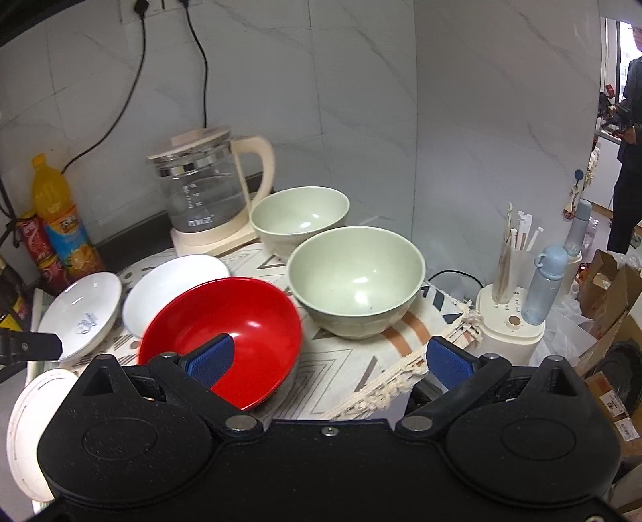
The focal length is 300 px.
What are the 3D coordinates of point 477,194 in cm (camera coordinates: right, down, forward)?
(44.8, -21.4, 81.8)

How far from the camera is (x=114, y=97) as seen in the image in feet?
1.240

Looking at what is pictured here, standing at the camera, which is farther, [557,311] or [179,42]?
[557,311]

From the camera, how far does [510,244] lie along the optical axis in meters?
0.555

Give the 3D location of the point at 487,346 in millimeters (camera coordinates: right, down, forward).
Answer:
(369, 190, 615)

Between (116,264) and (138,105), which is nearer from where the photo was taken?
(138,105)

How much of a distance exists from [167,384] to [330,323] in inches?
8.61

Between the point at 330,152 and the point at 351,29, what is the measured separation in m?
0.344

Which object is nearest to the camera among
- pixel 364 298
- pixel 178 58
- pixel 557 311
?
pixel 364 298

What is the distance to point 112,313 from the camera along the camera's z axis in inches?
13.19

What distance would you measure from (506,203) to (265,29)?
768 millimetres

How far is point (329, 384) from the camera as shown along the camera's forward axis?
0.284 m

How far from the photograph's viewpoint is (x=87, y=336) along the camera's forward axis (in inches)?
13.33

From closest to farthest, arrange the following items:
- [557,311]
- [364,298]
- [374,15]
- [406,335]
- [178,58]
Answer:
[406,335]
[364,298]
[178,58]
[374,15]
[557,311]

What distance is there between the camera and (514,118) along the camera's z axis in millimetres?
600

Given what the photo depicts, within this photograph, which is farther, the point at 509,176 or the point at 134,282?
the point at 509,176

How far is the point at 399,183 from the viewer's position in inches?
37.93

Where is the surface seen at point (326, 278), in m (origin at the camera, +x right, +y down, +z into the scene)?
(-0.005, 0.016, 0.372)

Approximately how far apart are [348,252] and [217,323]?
179mm

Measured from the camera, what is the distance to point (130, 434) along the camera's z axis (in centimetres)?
4.4

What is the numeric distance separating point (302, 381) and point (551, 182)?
0.745 m

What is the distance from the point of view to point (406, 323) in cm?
33.4

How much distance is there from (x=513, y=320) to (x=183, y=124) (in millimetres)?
834
